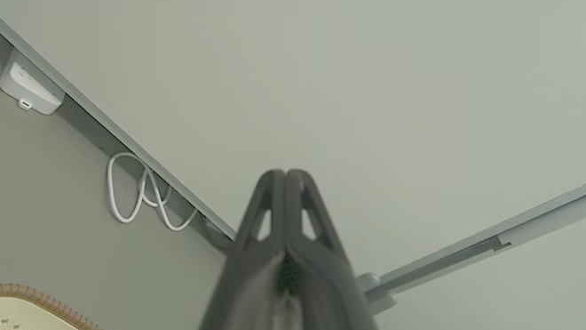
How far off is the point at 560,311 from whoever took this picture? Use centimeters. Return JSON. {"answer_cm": 98}
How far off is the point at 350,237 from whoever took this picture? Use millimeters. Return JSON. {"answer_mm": 879}
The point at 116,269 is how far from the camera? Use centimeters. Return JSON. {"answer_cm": 71}
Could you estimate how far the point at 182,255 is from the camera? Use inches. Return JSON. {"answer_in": 33}
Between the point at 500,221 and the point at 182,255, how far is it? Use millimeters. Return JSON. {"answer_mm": 623}
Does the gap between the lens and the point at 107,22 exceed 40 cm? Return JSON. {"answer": true}
